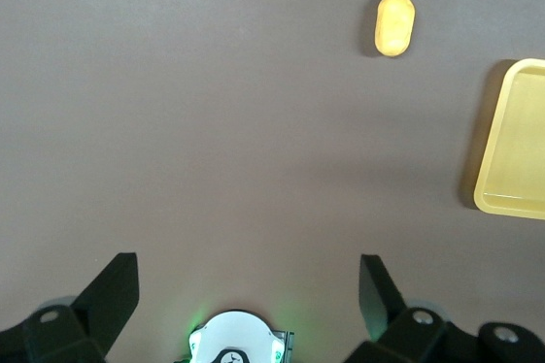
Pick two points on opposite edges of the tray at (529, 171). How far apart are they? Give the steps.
Real span ≈ 25.9 cm
Edge pixels: (526, 216), (544, 60)
Span in pixels = √((544 − 526)² + (216 − 60)²) = 157 px
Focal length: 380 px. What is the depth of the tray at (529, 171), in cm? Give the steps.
Depth = focal length × real span / span in pixels = 380 × 25.9 / 157 = 62.7 cm
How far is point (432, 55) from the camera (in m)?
0.60
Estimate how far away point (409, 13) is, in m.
0.54
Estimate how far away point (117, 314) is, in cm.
13.1
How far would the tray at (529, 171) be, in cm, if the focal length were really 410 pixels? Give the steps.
Depth = focal length × real span / span in pixels = 410 × 25.9 / 157 = 67.6 cm
